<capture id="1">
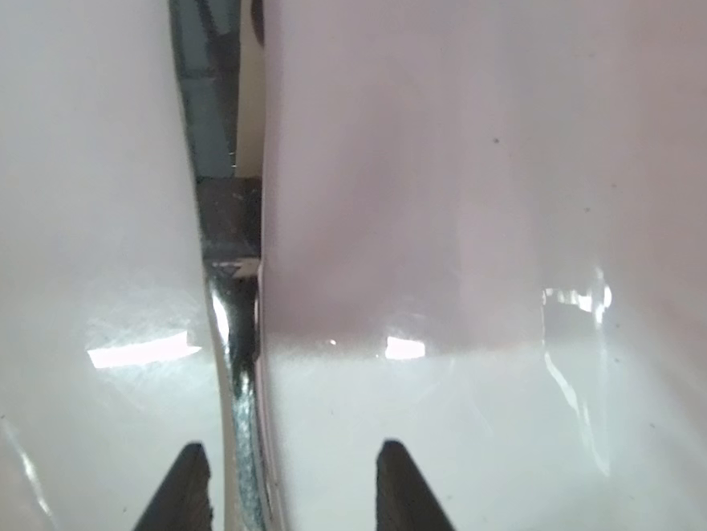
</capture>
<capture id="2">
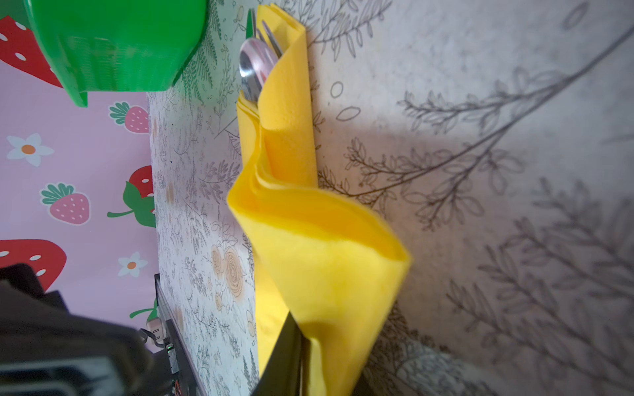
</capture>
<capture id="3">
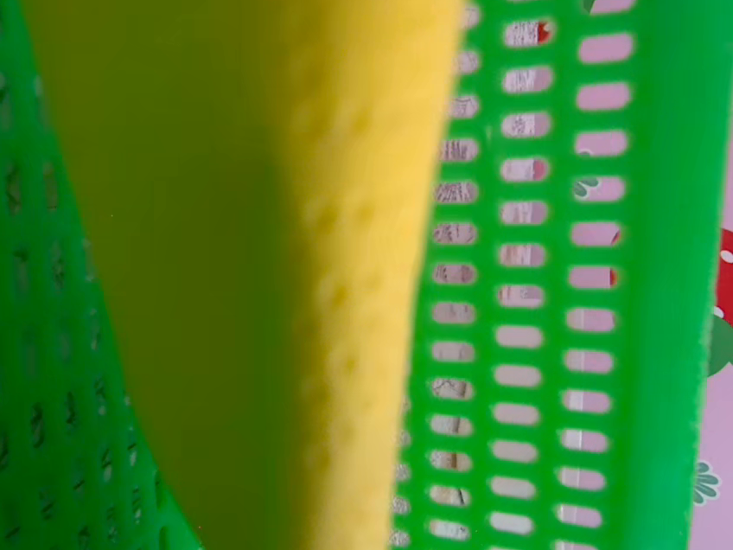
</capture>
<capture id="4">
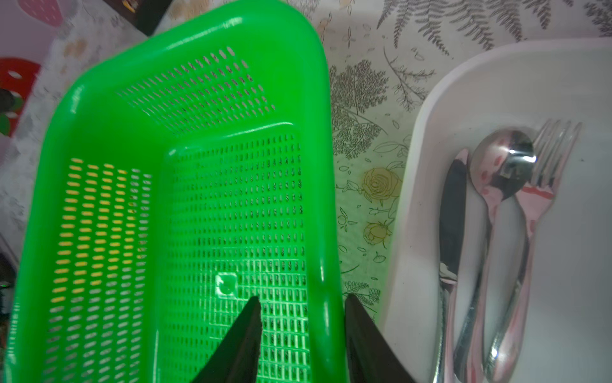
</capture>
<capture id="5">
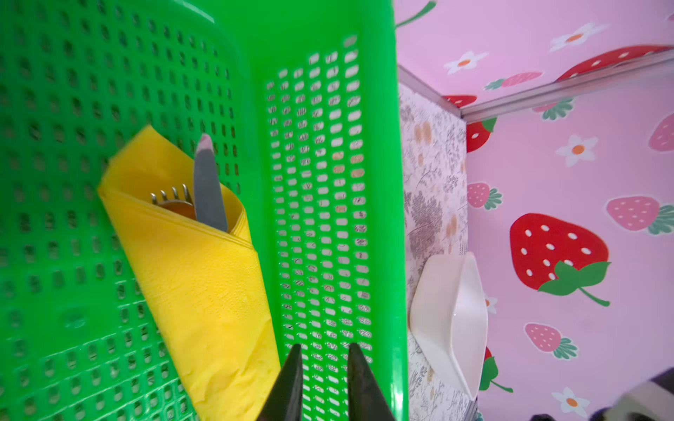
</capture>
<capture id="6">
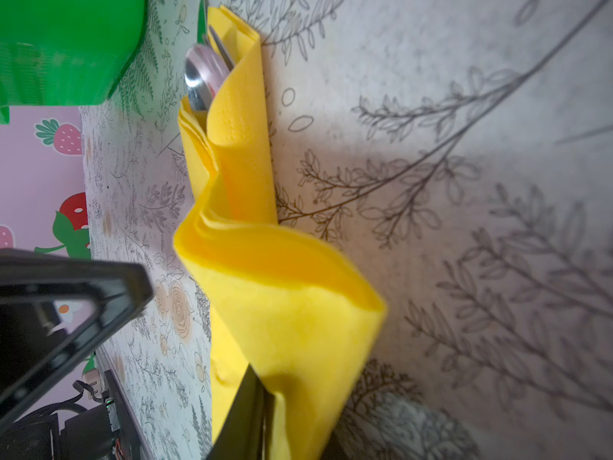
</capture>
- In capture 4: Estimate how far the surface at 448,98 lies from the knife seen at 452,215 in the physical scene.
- 82 millimeters.
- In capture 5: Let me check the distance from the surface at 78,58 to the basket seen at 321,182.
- 124 millimeters.
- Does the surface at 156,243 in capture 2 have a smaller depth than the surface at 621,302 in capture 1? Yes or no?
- No.
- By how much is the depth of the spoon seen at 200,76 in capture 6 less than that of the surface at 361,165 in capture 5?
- 37 millimeters.
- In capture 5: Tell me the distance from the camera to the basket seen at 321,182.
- 143 millimeters.
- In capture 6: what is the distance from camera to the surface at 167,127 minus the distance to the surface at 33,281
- 85 millimeters.
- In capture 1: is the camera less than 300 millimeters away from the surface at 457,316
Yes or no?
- Yes.
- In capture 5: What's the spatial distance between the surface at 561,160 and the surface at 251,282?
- 700 millimeters.
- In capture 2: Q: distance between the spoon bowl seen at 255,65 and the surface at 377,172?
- 66 millimeters.
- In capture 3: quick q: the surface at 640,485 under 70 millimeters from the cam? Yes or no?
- No.
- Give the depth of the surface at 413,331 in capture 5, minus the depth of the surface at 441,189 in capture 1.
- 256 millimeters.
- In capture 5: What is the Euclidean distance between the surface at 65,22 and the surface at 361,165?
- 146 millimeters.
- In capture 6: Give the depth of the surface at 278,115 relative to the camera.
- 93 millimeters.
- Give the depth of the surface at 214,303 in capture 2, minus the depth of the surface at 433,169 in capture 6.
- 167 millimeters.
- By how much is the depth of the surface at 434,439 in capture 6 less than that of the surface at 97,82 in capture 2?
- 165 millimeters.
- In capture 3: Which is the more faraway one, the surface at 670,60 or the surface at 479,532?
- The surface at 479,532.
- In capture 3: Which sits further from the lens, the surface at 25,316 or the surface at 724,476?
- The surface at 724,476.
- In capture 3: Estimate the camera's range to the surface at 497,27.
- 106 millimeters.
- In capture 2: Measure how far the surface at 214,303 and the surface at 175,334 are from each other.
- 276 millimeters.
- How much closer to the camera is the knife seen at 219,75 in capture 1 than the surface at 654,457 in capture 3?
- 31 millimeters.
